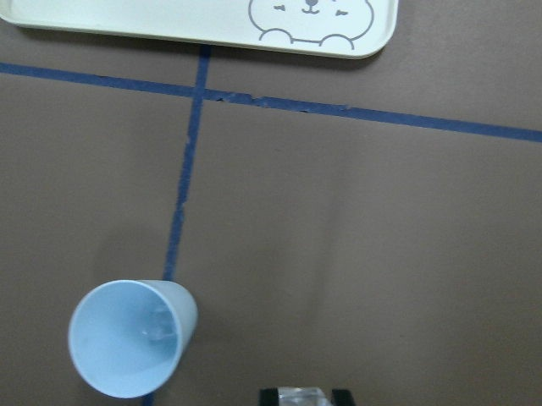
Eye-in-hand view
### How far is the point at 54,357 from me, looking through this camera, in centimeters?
33.5 cm

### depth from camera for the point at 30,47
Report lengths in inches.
14.4 in

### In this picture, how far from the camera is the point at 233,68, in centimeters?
34.7 cm

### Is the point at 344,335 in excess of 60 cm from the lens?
nope

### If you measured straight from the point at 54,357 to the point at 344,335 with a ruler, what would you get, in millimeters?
247 mm

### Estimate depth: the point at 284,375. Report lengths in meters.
0.317 m

